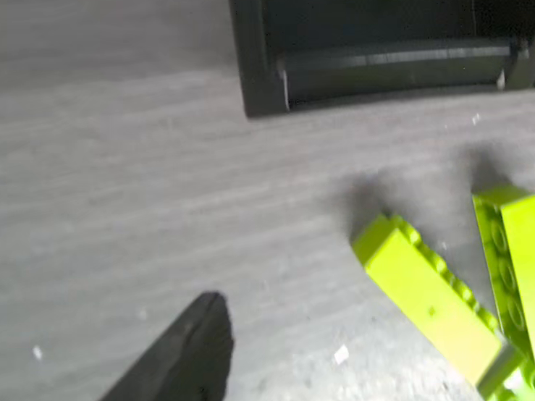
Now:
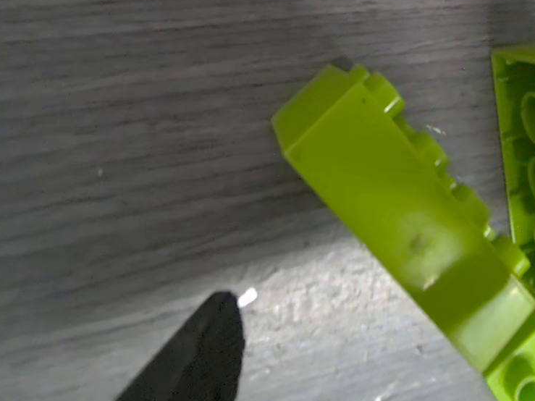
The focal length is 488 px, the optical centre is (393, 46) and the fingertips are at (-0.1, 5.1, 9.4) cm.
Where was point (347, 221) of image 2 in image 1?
[394, 301]
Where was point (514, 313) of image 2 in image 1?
[499, 356]
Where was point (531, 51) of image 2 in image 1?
[490, 196]
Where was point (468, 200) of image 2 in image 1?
[460, 286]
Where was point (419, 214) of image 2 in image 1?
[432, 294]
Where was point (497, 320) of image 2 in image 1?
[489, 360]
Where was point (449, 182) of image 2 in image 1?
[447, 277]
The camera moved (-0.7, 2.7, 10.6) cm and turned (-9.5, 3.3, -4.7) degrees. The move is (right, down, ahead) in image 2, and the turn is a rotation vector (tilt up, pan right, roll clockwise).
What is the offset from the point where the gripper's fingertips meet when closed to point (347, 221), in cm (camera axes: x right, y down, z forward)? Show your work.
Match in image 1: (394, 301)
Lens distortion: small, but non-square pixels can throw off triangulation
Depth ≈ 9.3 cm
Right of the camera ≈ -0.9 cm
Down from the camera ≈ 3.2 cm
From the fingertips = (right, down, depth) - fingertips = (-0.9, 3.2, 9.3) - (-0.1, 5.1, 9.4) = (-0.8, -1.9, -0.1) cm
Between the fingers? maybe
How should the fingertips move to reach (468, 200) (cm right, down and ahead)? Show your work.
Match in image 1: (460, 286)
Lens distortion: small
With the camera's turn undone = (460, 286) rotated by (9.5, -3.3, 4.7) degrees = (413, 195)
Disparity in x = 413 - 468 = -55 px
Pixels from centre = 413 - 393 = 20 px
Depth = (focal length · move right - pixels from centre · move ahead) / disparity = (488 · (-0.7) - 20 · 10.6) / (-55) = (-341.6 - 212) / (-55) = -553.6 / (-55) = 10.1 cm
Right of the camera ≈ 1.6 cm
Down from the camera ≈ 3.0 cm
From the fingertips = (right, down, depth) - fingertips = (1.6, 3.0, 10.1) - (-0.1, 5.1, 9.4) = (1.7, -2.1, 0.7) cm
Between the fingers? no
